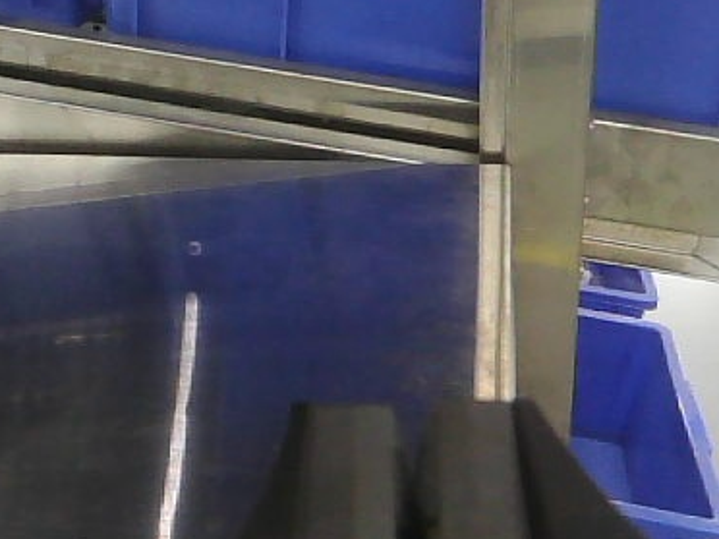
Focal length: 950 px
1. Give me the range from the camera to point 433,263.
It's roughly 17.9 inches from the lens.
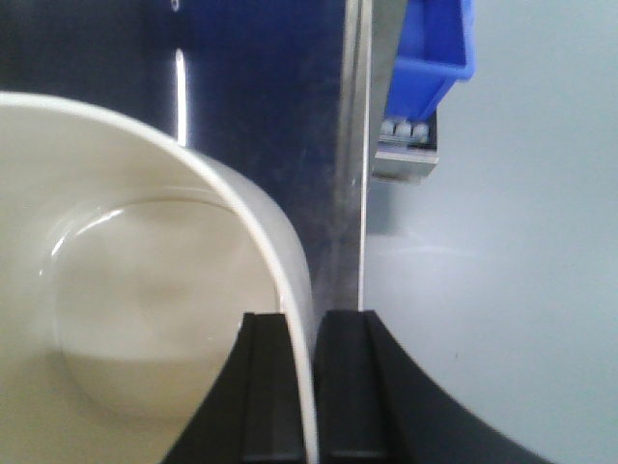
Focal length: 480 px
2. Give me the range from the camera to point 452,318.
It's roughly 41.4 inches from the lens.
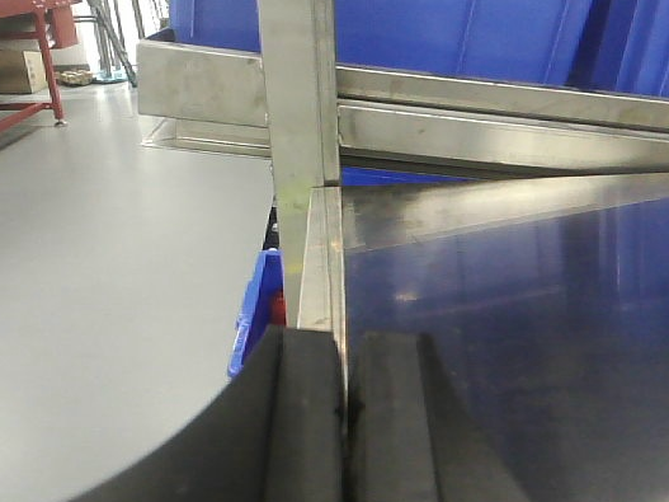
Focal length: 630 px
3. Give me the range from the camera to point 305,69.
It's roughly 21.7 inches from the lens.
